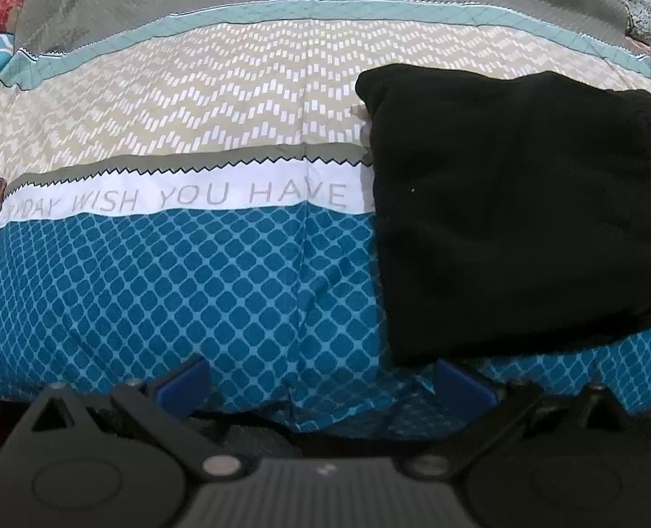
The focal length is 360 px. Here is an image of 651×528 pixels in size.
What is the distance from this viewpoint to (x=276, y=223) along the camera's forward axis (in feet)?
0.687

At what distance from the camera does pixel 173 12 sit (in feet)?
1.416

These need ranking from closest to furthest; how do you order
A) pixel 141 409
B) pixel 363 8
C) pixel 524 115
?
pixel 141 409, pixel 524 115, pixel 363 8

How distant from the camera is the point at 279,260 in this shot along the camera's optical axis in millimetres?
195

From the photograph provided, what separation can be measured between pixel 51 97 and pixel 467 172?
0.537m

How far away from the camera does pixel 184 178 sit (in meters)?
0.237

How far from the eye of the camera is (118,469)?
50mm

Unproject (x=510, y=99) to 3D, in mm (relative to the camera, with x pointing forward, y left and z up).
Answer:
(173, -109, 99)

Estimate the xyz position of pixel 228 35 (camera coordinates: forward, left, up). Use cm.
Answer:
(36.1, 11.9, 28.3)

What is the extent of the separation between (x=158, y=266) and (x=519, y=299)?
0.191 metres

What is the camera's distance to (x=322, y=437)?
18.6 cm

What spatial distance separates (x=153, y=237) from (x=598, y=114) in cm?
30.4

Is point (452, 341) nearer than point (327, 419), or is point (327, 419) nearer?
point (452, 341)

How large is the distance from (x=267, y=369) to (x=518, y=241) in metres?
0.137

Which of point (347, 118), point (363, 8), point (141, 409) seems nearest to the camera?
point (141, 409)

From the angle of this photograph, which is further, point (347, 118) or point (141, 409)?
point (347, 118)

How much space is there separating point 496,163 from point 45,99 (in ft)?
1.844

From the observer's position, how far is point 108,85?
325 millimetres

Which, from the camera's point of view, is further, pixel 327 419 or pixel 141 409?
pixel 327 419

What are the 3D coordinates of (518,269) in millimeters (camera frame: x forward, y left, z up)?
(141, -86, -2)

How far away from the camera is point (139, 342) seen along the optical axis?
0.580 ft

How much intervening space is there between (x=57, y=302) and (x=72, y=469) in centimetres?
18.2

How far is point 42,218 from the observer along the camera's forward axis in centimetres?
21.9
